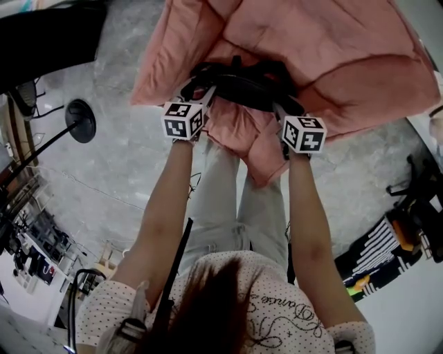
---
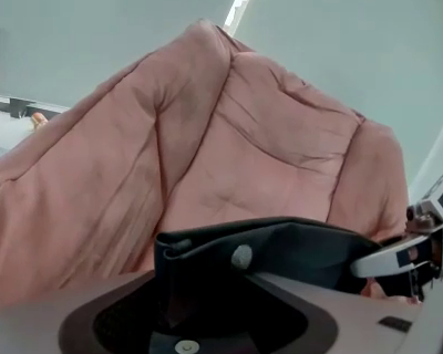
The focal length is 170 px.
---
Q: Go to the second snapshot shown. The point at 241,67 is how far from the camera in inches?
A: 14.0 inches
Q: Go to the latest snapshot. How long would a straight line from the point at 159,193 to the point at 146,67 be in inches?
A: 8.1 inches
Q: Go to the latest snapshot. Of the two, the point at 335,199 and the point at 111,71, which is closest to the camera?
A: the point at 335,199
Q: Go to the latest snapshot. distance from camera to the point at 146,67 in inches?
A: 8.9 inches
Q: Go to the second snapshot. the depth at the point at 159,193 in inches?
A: 10.2 inches
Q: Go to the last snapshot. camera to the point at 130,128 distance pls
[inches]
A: 7.7 inches
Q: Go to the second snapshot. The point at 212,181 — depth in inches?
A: 13.5 inches
